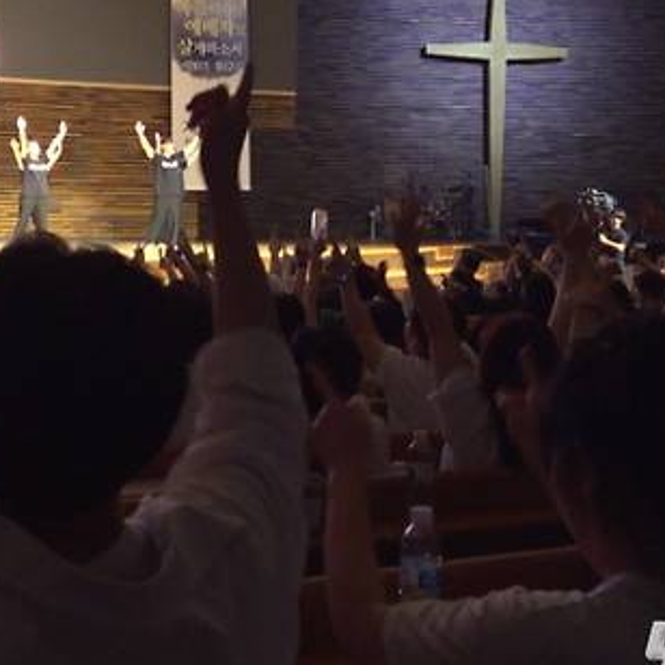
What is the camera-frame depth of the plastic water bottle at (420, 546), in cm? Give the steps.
Edge pixels: (421, 504), (420, 599)
True size across the line of sight ≈ 16.6 cm
Apparent size = √((421 - 420)² + (599 - 504)²) = 95 px
Focal length ≈ 1440 px
Distance = focal length × true size / apparent size = 1440 × 16.6 / 95 = 251.6 cm
